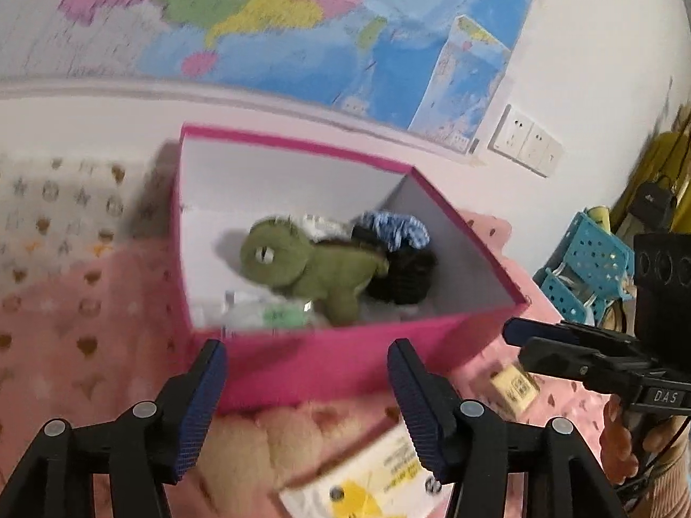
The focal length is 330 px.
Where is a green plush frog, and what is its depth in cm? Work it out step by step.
Position in the image: (280, 259)
Edge pixels: (249, 232), (360, 291)
Span in pixels = sqrt((360 - 249)**2 + (291 - 232)**2) = 126 px
Actual span ~ 11.1 cm
Depth = focal length * actual span / span in pixels = 330 * 11.1 / 126 = 29.1 cm
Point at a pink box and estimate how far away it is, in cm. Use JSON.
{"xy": [233, 177], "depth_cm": 34.6}
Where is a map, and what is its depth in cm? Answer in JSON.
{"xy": [381, 4], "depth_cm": 27.4}
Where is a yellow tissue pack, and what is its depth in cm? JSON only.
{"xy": [370, 502], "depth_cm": 17.6}
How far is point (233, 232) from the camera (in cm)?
35.4
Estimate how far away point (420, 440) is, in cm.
7.8
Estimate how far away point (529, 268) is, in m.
0.829
